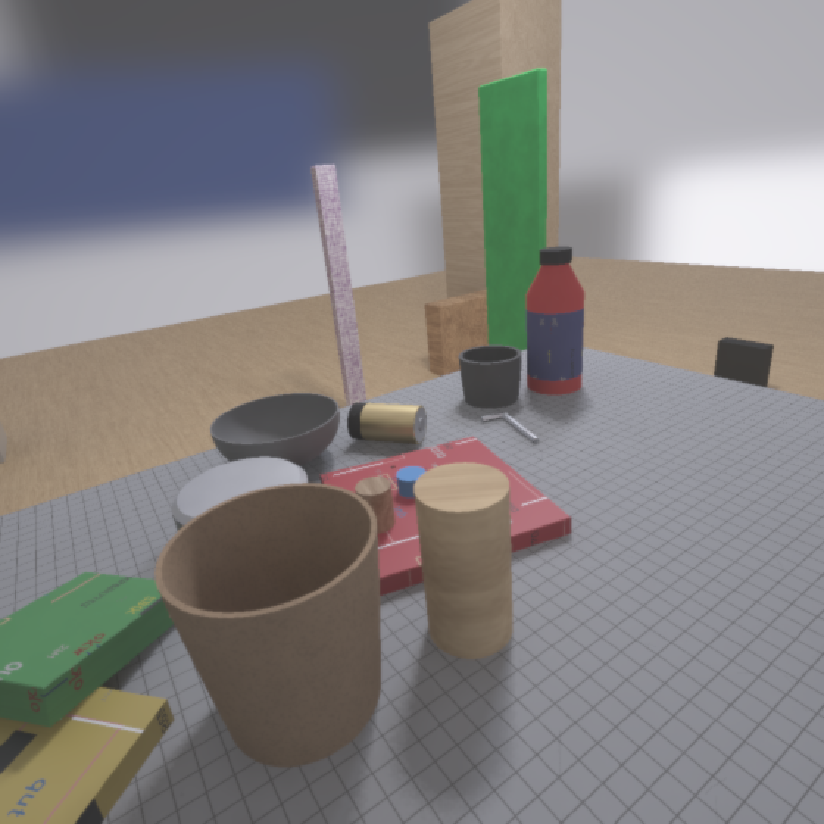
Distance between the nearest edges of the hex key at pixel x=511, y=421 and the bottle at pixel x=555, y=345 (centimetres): 6.4
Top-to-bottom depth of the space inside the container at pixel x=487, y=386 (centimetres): 4.2
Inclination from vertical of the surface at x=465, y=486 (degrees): 90
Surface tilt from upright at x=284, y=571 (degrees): 6
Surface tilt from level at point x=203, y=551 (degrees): 85
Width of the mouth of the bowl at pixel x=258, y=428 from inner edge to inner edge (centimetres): 9.9
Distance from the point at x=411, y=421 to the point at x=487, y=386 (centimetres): 10.1
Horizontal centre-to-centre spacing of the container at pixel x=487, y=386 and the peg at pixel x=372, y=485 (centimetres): 24.2
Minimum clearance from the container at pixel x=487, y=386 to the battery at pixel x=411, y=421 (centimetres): 6.9
